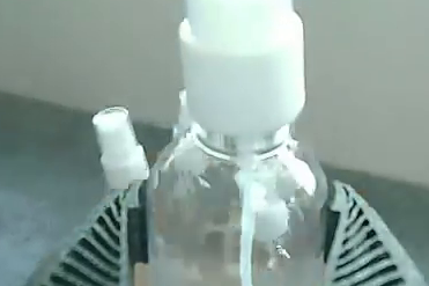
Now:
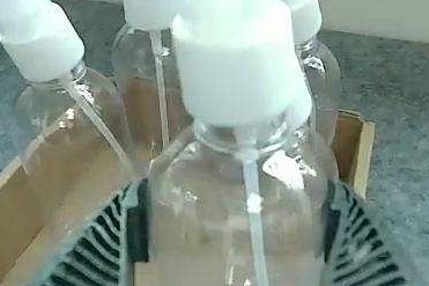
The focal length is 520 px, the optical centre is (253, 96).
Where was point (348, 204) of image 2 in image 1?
on the gripper
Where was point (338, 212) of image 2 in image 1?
on the gripper
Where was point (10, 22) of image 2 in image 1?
[112, 151]
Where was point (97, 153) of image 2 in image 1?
hidden
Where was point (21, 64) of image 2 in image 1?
[110, 176]
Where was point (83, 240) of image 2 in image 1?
on the gripper
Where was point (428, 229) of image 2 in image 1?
out of view
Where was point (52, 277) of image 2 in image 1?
on the gripper
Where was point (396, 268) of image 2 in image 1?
on the gripper
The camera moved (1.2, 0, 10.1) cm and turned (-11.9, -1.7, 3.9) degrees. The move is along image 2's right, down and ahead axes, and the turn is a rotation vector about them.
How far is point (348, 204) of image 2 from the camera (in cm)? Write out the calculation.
Same point in image 1: it moves with the camera, so can't triangulate
Depth by eye ≈ 11.4 cm
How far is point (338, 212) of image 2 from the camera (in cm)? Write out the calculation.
Same point in image 1: it moves with the camera, so can't triangulate
Depth by eye ≈ 11.3 cm
